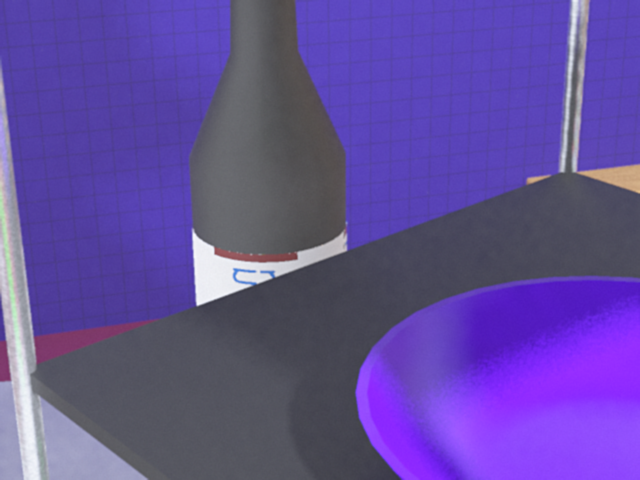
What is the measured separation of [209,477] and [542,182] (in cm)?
27.2

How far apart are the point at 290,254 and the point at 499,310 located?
195mm

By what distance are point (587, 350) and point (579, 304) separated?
0.016 meters

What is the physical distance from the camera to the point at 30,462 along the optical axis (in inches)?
16.90

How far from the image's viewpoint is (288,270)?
58.7cm

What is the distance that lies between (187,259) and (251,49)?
2359 mm

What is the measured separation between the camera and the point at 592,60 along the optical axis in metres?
3.011

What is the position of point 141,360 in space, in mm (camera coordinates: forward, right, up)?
(424, -61, -41)

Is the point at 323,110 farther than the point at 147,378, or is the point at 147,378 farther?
the point at 323,110

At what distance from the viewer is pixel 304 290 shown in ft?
1.552

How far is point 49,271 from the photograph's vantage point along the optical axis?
2.819 meters

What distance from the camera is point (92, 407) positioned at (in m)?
0.396

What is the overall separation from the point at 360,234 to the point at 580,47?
2.450 meters

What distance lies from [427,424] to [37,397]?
0.141 meters

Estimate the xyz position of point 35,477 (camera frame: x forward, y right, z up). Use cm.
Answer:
(43.2, -9.9, -8.2)

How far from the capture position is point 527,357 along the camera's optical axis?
398 millimetres

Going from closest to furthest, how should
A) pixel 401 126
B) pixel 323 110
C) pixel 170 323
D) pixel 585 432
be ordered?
pixel 585 432
pixel 170 323
pixel 323 110
pixel 401 126

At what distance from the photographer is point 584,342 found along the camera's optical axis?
403 millimetres

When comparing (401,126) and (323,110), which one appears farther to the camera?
(401,126)

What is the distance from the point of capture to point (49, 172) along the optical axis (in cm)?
273.1

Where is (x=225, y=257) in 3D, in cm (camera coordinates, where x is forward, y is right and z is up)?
(58.9, -4.5, -0.8)

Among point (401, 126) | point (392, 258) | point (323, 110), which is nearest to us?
point (392, 258)

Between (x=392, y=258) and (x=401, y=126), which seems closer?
(x=392, y=258)
